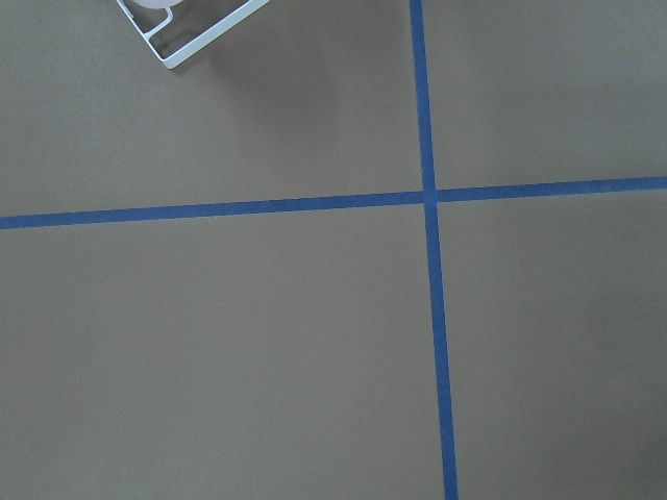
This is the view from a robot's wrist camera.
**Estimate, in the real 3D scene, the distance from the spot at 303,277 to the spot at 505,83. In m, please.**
0.222

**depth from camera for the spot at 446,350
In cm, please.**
37.2

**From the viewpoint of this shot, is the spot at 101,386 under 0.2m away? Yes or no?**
no

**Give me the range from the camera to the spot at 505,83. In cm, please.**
38.4

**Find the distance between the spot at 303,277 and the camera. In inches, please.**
15.0

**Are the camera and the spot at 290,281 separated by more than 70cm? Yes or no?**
no

